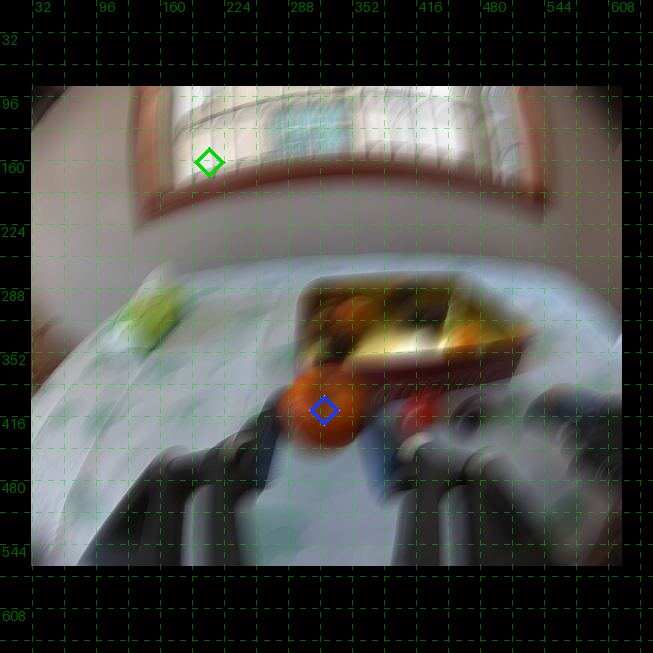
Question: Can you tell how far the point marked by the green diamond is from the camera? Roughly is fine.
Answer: About 73 centimeters

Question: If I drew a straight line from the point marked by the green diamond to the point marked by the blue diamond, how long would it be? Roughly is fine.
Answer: About 107 centimeters

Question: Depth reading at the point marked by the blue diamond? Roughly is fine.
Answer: About 10 centimeters

